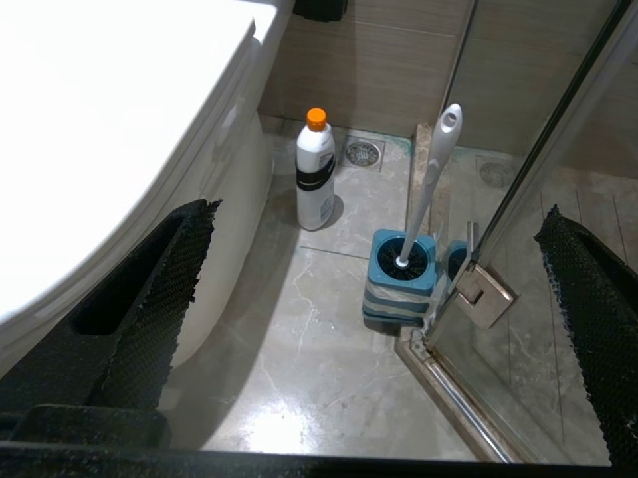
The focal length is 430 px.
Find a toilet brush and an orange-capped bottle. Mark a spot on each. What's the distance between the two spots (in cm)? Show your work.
Toilet brush: pixel (429, 178), depth ≈ 48.6 cm
Orange-capped bottle: pixel (314, 174), depth ≈ 74.8 cm
Gap in the image plane ≈ 15.0 cm
Depth gap = 74.8 − 48.6 = 26.2 cm
Total distance = √(gap in the image plane² + depth gap²) = √(15.0² + 26.2²) = 30.2 cm
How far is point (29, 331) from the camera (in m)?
0.312
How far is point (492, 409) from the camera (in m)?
0.578
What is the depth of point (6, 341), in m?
0.306
